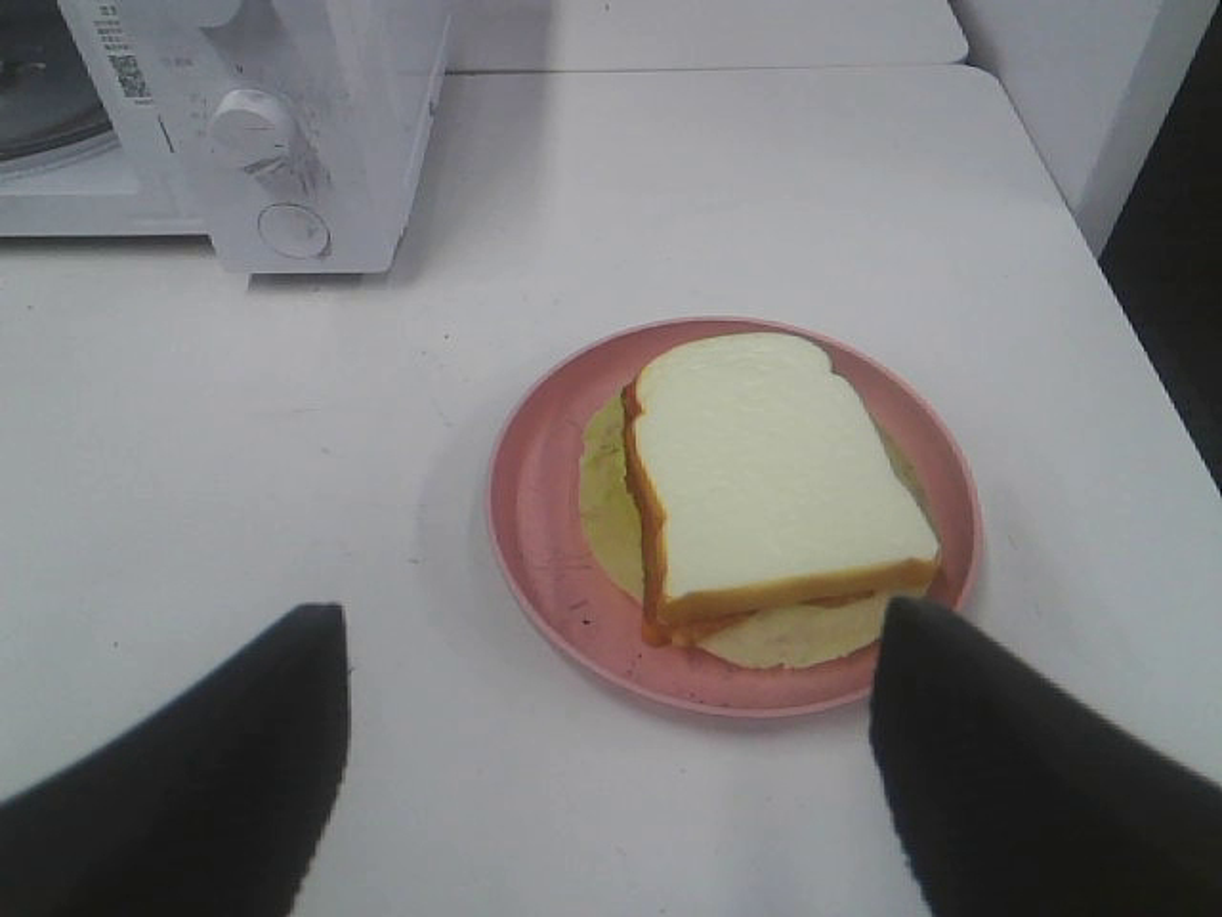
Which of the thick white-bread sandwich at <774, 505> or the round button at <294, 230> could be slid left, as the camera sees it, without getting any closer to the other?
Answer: The round button
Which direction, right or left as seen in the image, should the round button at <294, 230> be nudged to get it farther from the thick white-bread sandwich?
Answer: Left
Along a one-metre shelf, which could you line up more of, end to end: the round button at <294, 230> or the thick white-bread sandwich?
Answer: The round button
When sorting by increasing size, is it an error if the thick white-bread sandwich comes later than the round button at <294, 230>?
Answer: No
